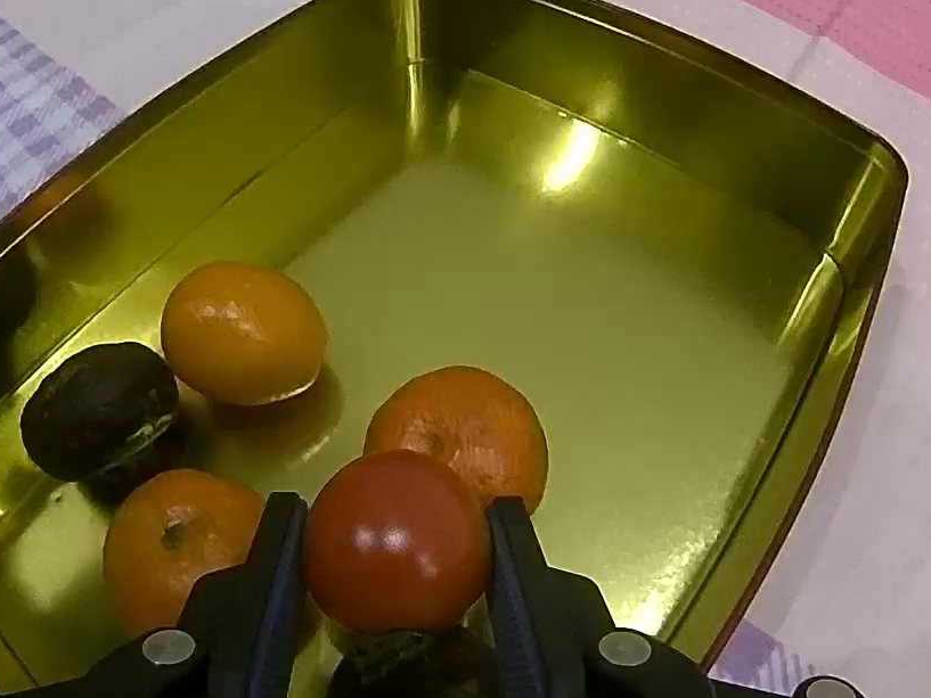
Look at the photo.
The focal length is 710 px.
Scanning this photo from bottom to top, which do you reach first, the dark fruit @ <100, 417> or the red tomato @ <398, 535>?
(a) the dark fruit (b) the red tomato
b
A gripper sweeps horizontally across the image from the left edge to the right edge. Which does it pass first, the dark fruit @ <100, 417> or the orange @ <460, 417>?
(a) the orange (b) the dark fruit
b
After a horizontal flip of the image, would the red tomato @ <398, 535> sit on the right side of the dark fruit @ <100, 417>?
(a) no (b) yes
a
